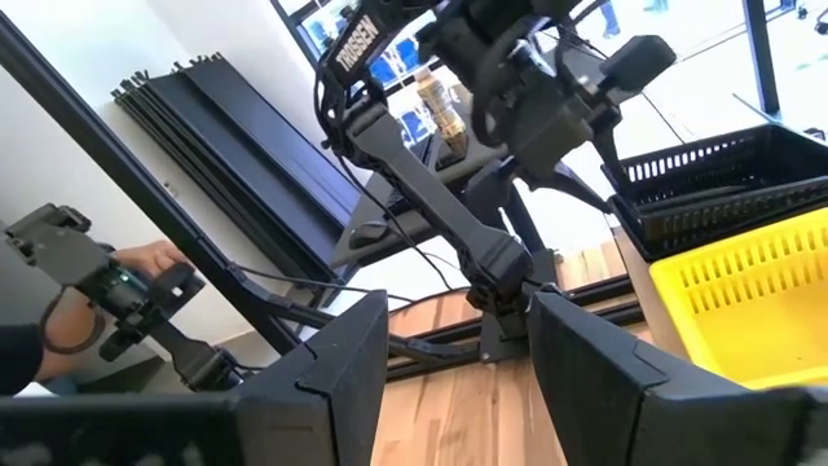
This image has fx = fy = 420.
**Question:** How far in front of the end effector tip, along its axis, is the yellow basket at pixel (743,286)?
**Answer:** About 17.5 centimeters, forward only.

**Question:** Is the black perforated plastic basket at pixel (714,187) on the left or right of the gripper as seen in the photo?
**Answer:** That's right.

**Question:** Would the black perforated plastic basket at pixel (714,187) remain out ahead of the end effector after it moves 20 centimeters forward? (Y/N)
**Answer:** Y

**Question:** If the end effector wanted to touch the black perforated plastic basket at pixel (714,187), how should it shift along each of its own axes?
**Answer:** It's 27.7 centimeters right, 4.6 centimeters down and 30.5 centimeters forward.

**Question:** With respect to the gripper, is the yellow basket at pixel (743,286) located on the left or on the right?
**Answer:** Pretty sure it's right.

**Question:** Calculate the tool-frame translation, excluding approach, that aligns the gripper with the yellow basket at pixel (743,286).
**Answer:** The alignment correction needed for the yellow basket at pixel (743,286) in the end effector's frame is 22.3 centimeters right and 8.7 centimeters down.

